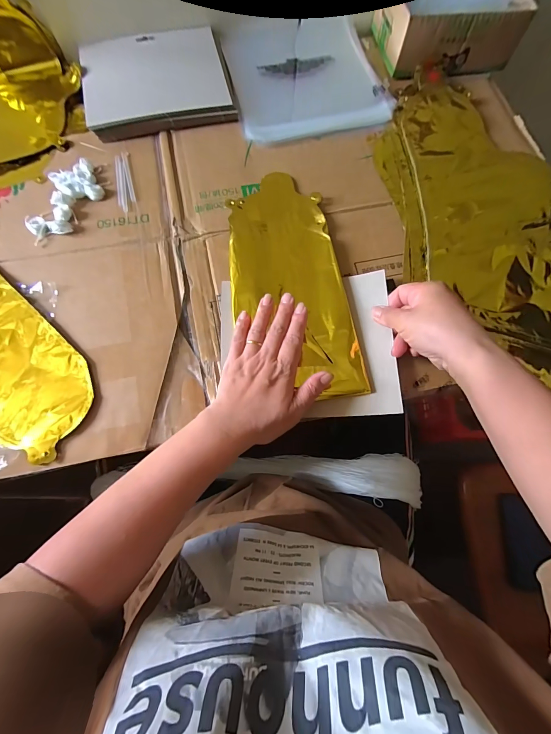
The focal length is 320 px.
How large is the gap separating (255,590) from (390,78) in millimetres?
713

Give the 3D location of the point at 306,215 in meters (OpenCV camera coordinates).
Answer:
(0.038, -0.188, 0.399)

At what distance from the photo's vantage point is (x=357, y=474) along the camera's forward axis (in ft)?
1.65

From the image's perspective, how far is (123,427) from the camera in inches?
13.20

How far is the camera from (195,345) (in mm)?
367

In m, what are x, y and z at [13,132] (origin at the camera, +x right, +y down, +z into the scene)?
(-0.401, -0.359, 0.491)

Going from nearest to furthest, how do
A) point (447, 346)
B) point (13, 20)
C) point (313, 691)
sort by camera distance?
point (313, 691), point (447, 346), point (13, 20)

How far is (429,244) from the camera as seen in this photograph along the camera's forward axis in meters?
0.40

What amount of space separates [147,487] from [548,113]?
1.76 meters

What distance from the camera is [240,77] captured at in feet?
1.56

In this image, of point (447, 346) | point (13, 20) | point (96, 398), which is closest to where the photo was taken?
point (447, 346)

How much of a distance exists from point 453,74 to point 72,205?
1.944ft

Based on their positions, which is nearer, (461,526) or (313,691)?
(313,691)

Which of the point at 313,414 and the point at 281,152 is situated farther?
the point at 281,152

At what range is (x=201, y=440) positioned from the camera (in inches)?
10.93

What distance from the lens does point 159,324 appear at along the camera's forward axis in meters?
0.37

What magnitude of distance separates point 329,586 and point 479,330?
27.8 cm

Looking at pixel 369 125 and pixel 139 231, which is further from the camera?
pixel 369 125

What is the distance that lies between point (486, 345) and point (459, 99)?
1.418 feet

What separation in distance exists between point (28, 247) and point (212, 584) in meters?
0.44

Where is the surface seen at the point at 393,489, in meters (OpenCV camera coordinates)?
(0.185, 0.192, 0.504)

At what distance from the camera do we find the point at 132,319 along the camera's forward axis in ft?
1.21

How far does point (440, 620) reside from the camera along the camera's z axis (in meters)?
0.27
